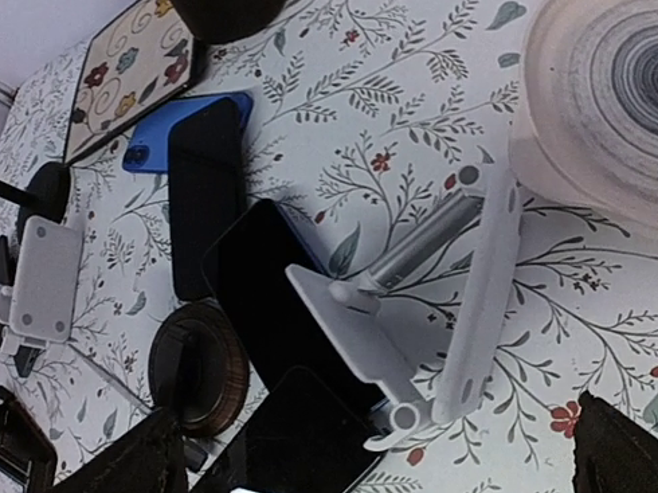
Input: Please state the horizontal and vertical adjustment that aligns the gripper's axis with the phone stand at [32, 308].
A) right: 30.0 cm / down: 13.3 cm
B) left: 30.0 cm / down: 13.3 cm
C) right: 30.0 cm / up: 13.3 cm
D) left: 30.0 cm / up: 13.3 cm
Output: B
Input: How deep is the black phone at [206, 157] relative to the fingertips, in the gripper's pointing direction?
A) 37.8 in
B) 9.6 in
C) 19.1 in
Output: B
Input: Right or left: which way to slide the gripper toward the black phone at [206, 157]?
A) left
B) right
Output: A
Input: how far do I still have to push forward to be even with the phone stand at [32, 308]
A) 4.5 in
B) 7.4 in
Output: B
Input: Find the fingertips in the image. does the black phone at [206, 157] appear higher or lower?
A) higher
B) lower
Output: A
